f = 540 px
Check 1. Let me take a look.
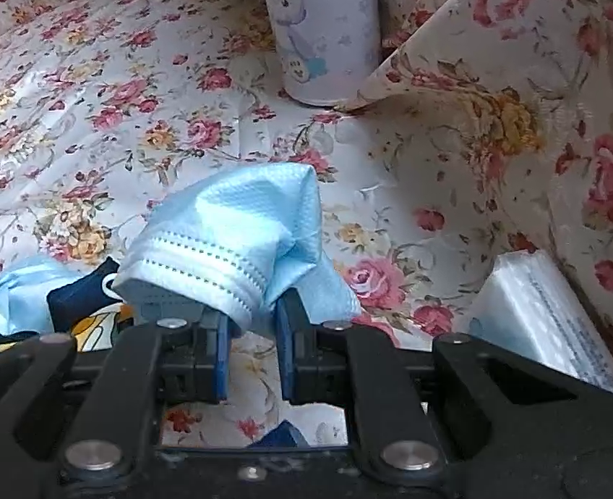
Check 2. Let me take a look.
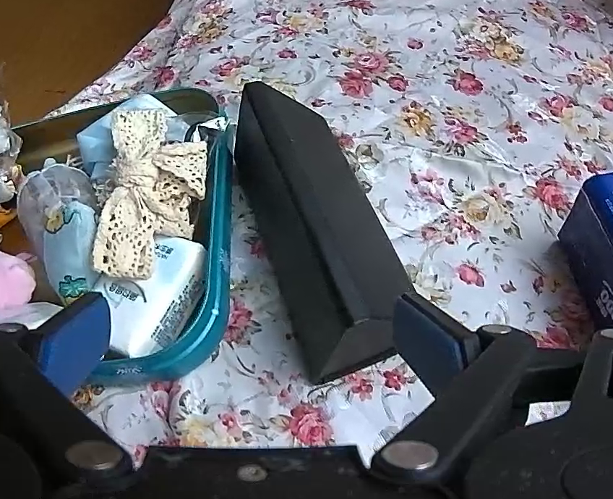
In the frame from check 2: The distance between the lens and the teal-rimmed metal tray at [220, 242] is 279 mm.
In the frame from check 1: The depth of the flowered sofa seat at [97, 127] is 346 mm.
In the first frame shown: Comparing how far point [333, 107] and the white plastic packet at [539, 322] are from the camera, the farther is point [333, 107].
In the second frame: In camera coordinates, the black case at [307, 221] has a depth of 243 mm.
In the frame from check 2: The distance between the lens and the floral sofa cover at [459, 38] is 395 mm.
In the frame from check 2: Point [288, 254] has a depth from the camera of 267 mm.
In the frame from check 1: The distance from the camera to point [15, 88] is 401 mm.
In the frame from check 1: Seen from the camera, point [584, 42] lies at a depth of 132 mm.
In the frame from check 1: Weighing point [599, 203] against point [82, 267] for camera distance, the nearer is point [599, 203].
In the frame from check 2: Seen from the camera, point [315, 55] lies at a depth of 398 mm.
